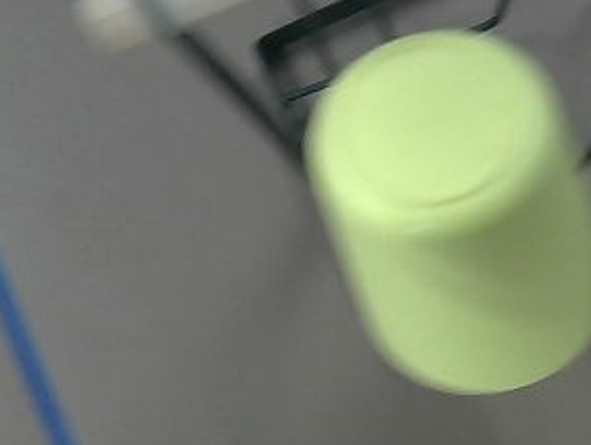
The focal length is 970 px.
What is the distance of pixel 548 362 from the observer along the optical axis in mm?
266

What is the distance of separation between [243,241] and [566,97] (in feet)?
0.463

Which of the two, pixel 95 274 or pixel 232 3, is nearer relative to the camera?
pixel 232 3

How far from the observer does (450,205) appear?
0.705 feet

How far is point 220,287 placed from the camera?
0.399 metres

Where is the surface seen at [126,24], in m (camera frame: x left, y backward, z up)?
(0.036, -0.225, 0.043)

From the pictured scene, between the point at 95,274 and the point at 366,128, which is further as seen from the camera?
the point at 95,274

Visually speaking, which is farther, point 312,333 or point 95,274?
point 95,274

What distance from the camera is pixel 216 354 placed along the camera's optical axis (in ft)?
1.292

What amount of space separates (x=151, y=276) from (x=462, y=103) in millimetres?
213

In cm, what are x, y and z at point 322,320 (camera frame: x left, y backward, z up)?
(-1.1, -38.6, -3.9)

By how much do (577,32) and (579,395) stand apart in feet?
0.471

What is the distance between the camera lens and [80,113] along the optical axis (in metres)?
0.428

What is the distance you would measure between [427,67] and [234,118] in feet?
0.619

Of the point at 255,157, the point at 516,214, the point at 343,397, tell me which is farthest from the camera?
the point at 255,157

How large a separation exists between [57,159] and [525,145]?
25.8cm

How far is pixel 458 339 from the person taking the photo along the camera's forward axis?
25.4 centimetres

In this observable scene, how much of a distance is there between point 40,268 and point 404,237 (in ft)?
0.778

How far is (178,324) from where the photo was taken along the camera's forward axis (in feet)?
1.313

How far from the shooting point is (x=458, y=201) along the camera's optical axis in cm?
21.5

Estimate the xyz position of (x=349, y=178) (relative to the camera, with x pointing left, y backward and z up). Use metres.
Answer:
(-0.013, -0.225, 0.010)

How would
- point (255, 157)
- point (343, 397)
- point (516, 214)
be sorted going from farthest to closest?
point (255, 157)
point (343, 397)
point (516, 214)

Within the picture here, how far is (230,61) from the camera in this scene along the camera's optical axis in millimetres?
417
